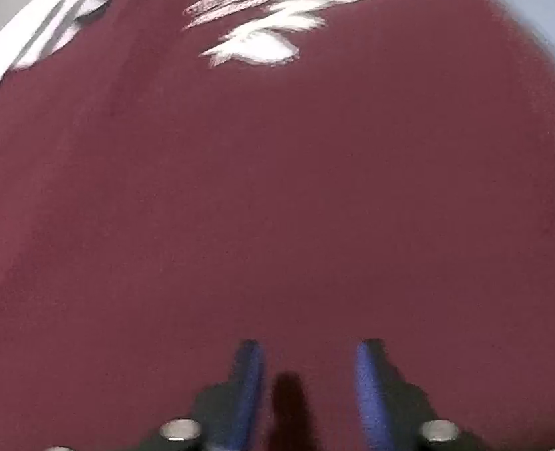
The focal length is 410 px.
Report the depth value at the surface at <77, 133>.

About 0.278 metres.

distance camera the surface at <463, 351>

Maybe 0.120 metres.

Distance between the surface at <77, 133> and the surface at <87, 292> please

They're about 0.150 metres apart.

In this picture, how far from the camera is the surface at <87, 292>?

That's 0.182 metres.

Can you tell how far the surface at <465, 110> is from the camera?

Around 0.181 metres.

